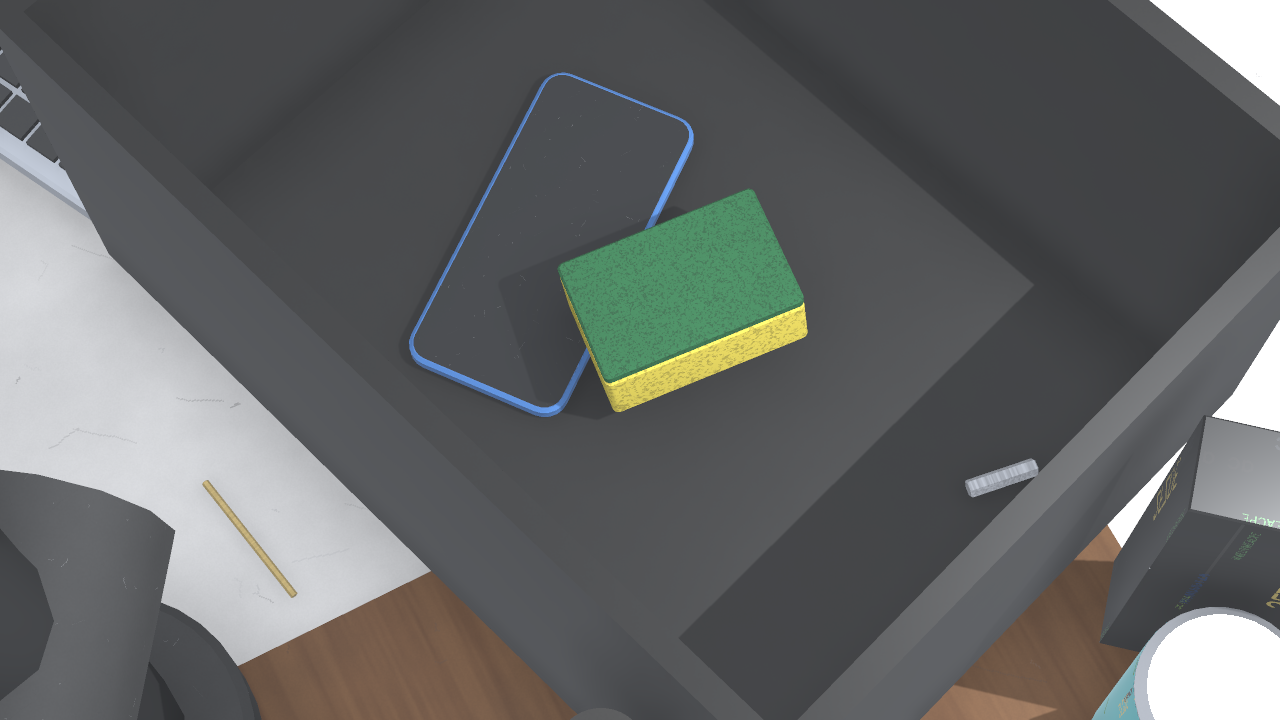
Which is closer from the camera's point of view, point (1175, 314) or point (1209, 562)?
point (1209, 562)

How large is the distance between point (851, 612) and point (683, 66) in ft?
0.877

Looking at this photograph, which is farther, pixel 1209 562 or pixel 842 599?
pixel 842 599

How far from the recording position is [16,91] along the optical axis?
43.74 inches

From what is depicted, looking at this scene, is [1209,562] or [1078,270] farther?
[1078,270]

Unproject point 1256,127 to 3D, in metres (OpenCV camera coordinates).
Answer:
(0.220, -0.083, 0.873)

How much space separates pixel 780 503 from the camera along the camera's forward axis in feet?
3.436

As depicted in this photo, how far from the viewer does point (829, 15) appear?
107.5cm

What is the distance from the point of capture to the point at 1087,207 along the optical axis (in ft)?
3.343

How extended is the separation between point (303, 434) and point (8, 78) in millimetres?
226

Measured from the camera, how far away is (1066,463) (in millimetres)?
824

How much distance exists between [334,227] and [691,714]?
1.183ft

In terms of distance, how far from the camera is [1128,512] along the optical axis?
3.447 feet

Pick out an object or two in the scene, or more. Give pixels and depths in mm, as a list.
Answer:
- phone (537, 222): 1086 mm

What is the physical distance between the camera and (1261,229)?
92.3 cm

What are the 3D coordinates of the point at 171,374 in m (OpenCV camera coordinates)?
(-0.206, 0.006, 1.076)

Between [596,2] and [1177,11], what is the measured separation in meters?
0.270

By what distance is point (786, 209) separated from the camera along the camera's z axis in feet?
3.599
